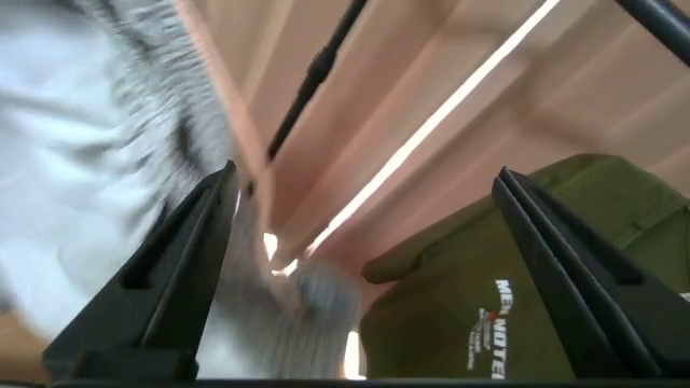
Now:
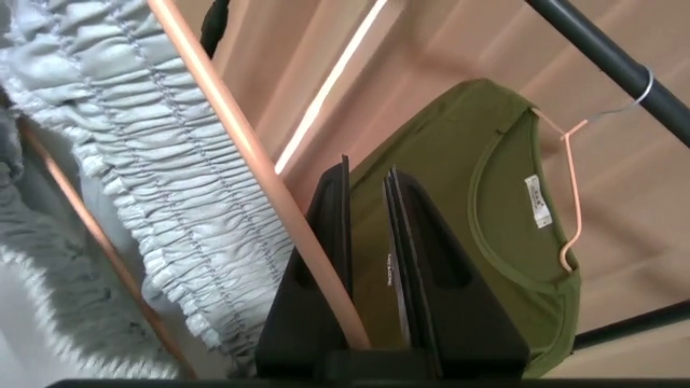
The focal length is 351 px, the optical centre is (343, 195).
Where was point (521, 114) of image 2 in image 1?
[673, 212]
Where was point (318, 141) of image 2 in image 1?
[400, 189]
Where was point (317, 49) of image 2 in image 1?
[416, 98]
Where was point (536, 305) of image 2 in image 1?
out of view
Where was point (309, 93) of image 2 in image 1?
[399, 140]
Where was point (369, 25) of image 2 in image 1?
[479, 81]
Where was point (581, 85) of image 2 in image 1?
out of view
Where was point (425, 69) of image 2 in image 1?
[535, 133]
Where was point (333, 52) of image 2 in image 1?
[433, 103]
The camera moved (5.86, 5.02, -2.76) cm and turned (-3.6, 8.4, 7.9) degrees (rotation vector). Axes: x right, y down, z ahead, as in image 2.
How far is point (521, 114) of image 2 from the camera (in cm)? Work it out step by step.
Same point in image 1: (673, 212)
Lens distortion: small
With the camera's turn undone = (673, 212) rotated by (3.6, -8.4, -7.9) degrees = (586, 152)
Disparity in x = 586 - 521 = 65 px
Pixels from centre = 586 - 343 = 243 px
Depth = (focal length * move right - pixels from centre * move ahead) / disparity = (351 * 5.86 - 243 * (-2.76)) / 65 = (2056.86 - (-670.68)) / 65 = 2727.54 / 65 = 42.0 cm
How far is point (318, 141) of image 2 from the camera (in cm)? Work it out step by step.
Same point in image 1: (400, 189)
Lens distortion: small
With the camera's turn undone = (400, 189) rotated by (3.6, -8.4, -7.9) degrees = (345, 163)
Disparity in x = 345 - 318 = 27 px
Pixels from centre = 345 - 343 = 2 px
Depth = (focal length * move right - pixels from centre * move ahead) / disparity = (351 * 5.86 - 2 * (-2.76)) / 27 = (2056.86 - (-5.52)) / 27 = 2062.38 / 27 = 76.4 cm
